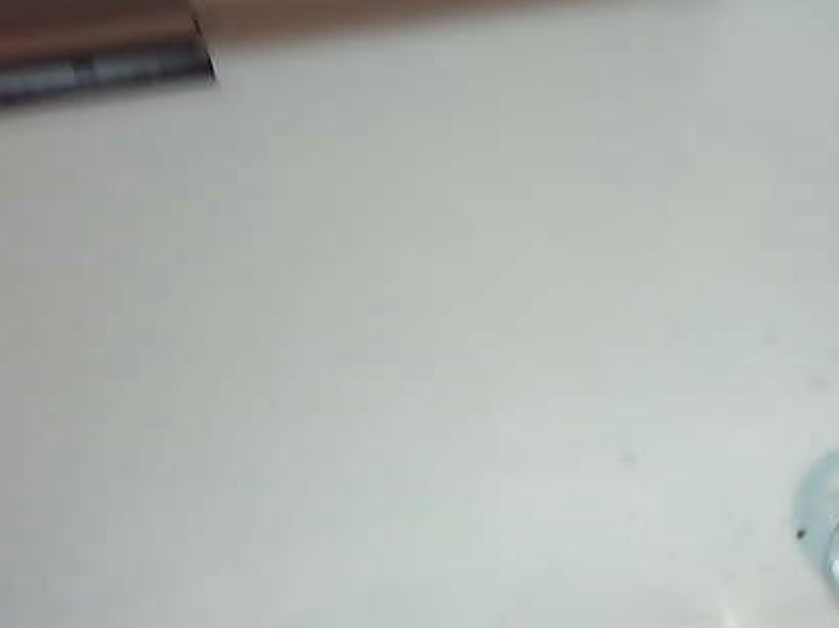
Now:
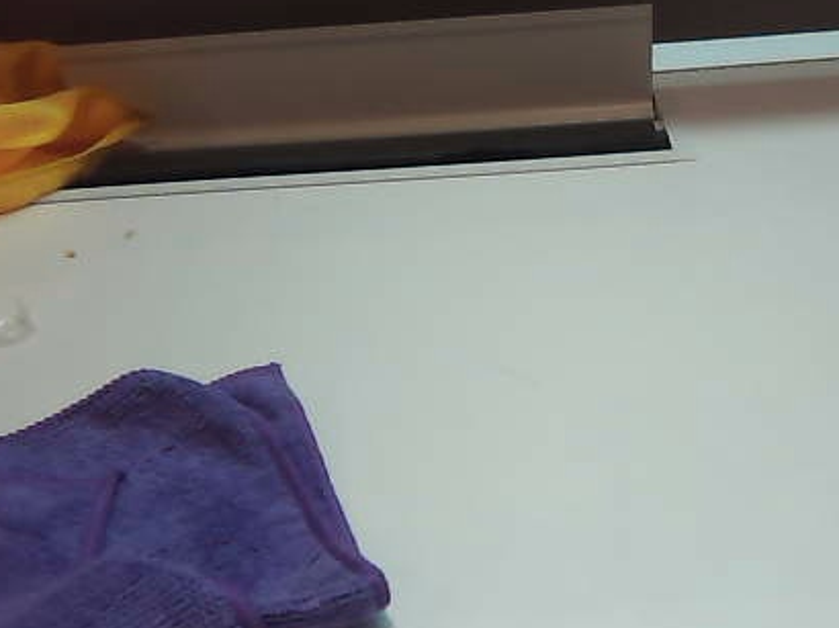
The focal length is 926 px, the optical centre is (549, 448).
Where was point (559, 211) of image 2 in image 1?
[104, 162]
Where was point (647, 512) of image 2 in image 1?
[221, 484]
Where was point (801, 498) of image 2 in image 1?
[349, 447]
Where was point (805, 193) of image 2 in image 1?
[345, 124]
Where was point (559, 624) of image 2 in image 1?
[152, 605]
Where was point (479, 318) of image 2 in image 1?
[34, 302]
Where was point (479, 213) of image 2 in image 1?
[16, 172]
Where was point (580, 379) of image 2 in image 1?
[146, 358]
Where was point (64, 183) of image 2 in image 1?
out of view
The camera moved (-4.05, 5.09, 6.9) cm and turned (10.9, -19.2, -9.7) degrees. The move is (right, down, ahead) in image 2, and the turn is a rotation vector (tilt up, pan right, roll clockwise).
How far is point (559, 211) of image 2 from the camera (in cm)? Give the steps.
In image 1: (104, 162)
Lens distortion: small
Corrected for the turn = (104, 162) rotated by (-10.9, 19.2, 9.7) degrees = (486, 326)
Shift in y = 326 - 211 = 115 px
Pixels from centre = 326 - 448 = -122 px
Depth = (focal length * move down - pixels from centre * move ahead) / shift = (926 * 5.09 - (-122) * 6.9) / 115 = (4713.34 - (-841.8)) / 115 = 5555.14 / 115 = 48.3 cm
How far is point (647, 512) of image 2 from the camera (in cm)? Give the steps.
In image 1: (221, 484)
Lens distortion: small
Corrected for the turn = (221, 484) rotated by (-10.9, 19.2, 9.7) degrees = (524, 629)
Shift in x = 524 - 647 = -123 px
Pixels from centre = 524 - 549 = -25 px
Depth = (focal length * move right - pixels from centre * move ahead) / shift = (926 * (-4.05) - (-25) * 6.9) / (-123) = (-3750.3 - (-172.5)) / (-123) = -3577.8 / (-123) = 29.1 cm
